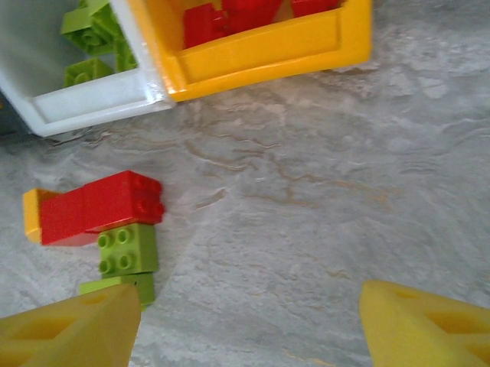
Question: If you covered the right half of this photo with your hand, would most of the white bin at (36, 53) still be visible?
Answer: yes

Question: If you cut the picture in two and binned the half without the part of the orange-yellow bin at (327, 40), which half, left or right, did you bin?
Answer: left

